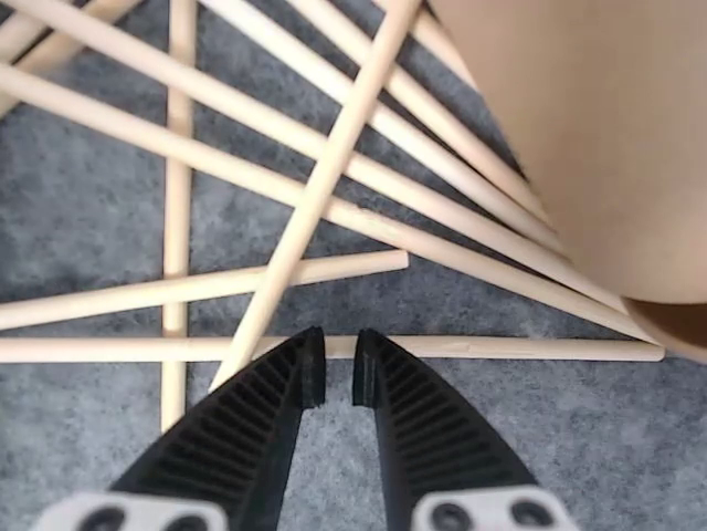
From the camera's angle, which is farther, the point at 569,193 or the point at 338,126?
the point at 338,126

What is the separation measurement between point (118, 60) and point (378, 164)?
60mm

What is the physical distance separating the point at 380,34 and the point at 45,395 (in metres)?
0.120

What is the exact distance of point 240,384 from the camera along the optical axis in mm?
100

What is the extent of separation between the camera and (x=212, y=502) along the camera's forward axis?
76 millimetres

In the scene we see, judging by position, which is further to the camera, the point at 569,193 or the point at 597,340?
the point at 597,340

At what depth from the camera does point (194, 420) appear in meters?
0.090

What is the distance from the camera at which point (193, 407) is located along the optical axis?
9.3cm

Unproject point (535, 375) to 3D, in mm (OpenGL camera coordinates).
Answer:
(46, -30, -136)

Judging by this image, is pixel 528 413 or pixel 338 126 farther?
pixel 528 413

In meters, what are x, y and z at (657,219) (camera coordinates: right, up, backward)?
(0.048, 0.008, -0.082)

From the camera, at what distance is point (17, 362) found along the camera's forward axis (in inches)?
4.86

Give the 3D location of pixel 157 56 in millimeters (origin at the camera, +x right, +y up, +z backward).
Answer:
(-44, 45, -107)

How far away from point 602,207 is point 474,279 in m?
0.046

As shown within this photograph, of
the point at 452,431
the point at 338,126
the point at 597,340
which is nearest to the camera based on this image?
the point at 452,431

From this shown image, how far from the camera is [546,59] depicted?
0.077m

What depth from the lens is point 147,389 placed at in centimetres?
12.8

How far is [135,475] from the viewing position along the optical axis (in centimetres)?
7.9

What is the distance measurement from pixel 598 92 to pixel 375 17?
0.201 ft

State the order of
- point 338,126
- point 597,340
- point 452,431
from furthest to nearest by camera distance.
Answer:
point 597,340, point 338,126, point 452,431

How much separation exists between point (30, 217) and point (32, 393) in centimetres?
4.5

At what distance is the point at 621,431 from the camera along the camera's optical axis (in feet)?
0.465

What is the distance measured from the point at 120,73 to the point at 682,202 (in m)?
0.115
